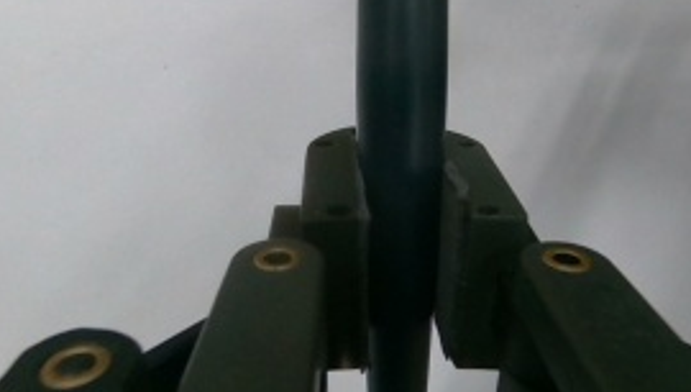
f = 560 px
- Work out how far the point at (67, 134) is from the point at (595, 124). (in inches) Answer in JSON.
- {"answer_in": 9.4}
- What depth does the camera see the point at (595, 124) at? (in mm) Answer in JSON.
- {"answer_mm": 249}
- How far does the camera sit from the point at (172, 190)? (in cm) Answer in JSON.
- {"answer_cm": 23.6}
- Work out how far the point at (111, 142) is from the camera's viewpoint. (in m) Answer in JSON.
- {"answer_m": 0.254}
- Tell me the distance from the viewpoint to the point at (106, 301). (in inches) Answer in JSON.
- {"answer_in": 8.2}
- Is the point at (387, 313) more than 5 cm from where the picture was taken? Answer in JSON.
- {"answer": true}
